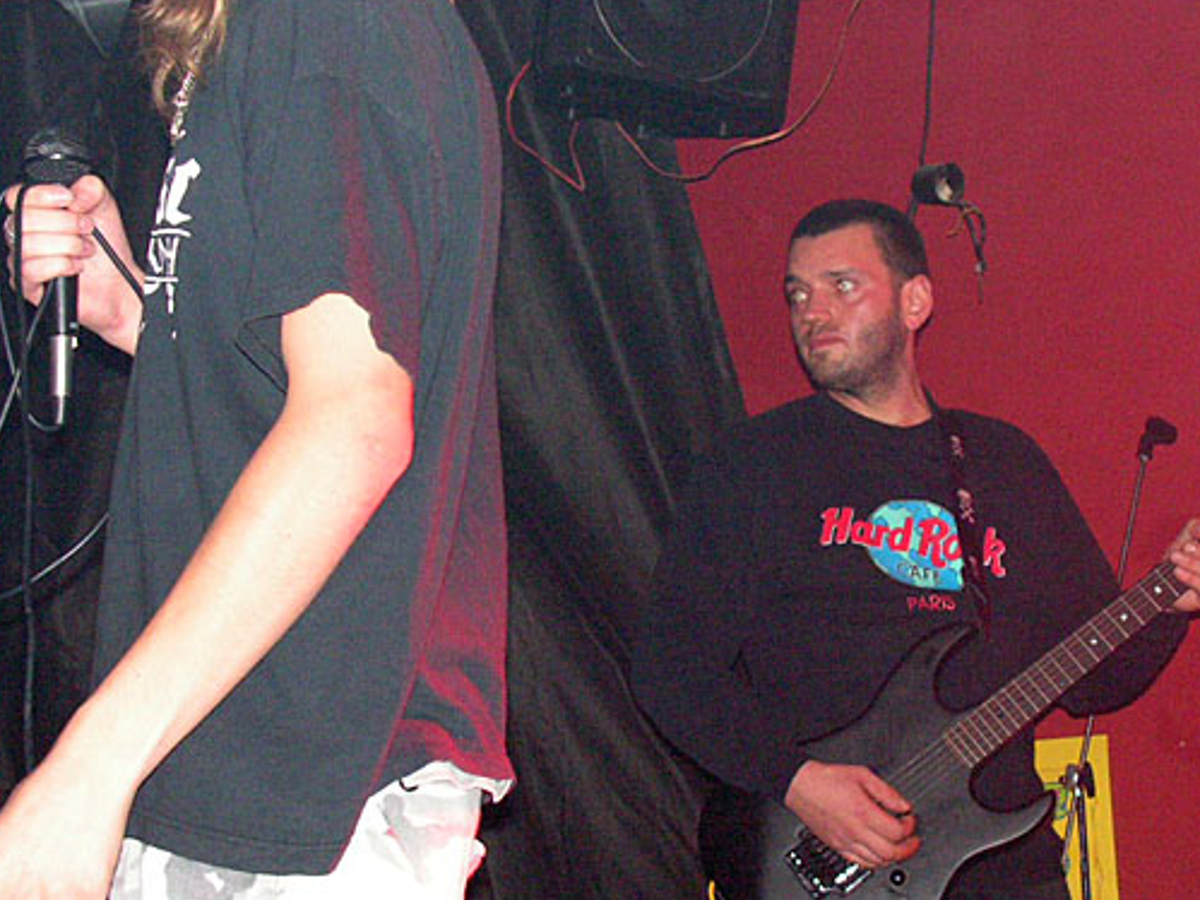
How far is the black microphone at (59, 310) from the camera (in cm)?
203.0
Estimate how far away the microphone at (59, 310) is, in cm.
203.0
